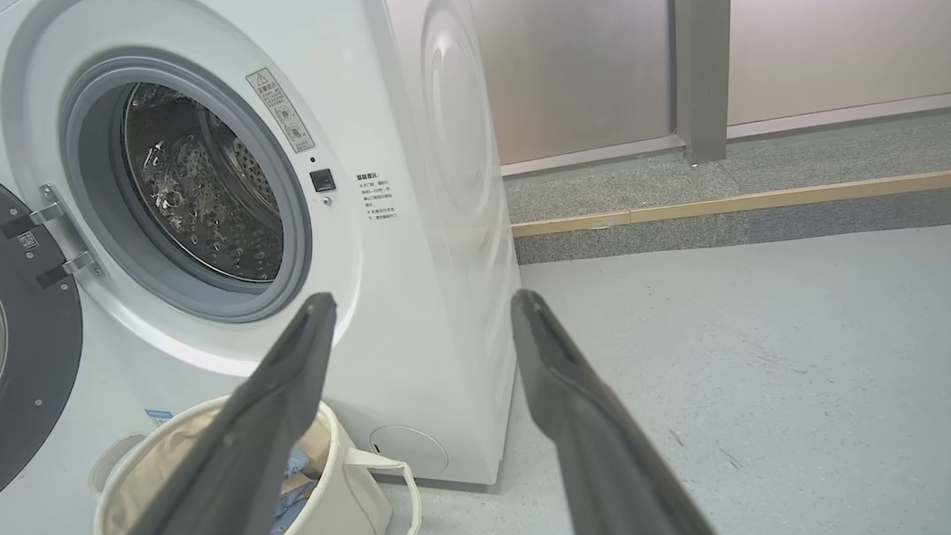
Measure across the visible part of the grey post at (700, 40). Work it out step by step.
True size ≈ 12.5 cm
Opposite edges: (673, 41), (729, 40)
Size in pixels = √((729 - 673)² + (41 - 40)²) = 56 px
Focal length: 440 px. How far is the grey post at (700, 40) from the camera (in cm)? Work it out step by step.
Distance from the camera = focal length × true size / size in pixels = 440 × 12.5 / 56 = 98.2 cm
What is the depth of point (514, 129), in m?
1.31
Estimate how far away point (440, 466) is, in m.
0.59
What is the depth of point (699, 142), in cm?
111.3
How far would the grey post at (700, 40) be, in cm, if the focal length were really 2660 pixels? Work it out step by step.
Distance from the camera = focal length × true size / size in pixels = 2660 × 12.5 / 56 = 593.8 cm
